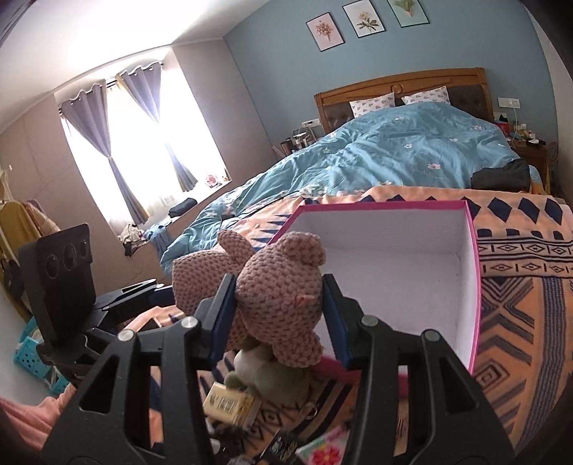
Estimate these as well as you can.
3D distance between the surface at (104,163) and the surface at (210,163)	1.31 m.
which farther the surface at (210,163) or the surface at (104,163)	The surface at (210,163).
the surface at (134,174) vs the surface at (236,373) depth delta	1.74 m.
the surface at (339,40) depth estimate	1.51 m.
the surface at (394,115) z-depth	1.31 m.
